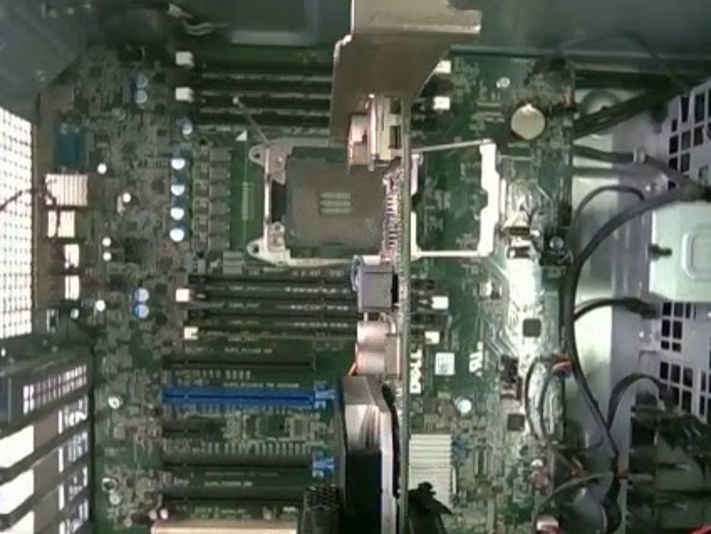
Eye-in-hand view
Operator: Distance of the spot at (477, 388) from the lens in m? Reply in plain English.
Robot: Roughly 0.399m from the viewpoint.
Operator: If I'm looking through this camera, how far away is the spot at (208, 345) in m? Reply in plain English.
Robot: About 0.390m from the camera.
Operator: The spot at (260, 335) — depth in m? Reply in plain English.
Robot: 0.390m.
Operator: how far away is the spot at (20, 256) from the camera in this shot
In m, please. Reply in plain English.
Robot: About 0.336m from the camera.
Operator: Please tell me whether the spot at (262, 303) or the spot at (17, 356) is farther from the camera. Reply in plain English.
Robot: The spot at (262, 303) sits farther back.
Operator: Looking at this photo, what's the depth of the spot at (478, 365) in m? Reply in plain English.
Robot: The depth is 0.400m.
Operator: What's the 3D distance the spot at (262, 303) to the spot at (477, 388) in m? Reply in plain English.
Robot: Somewhere around 0.140m.
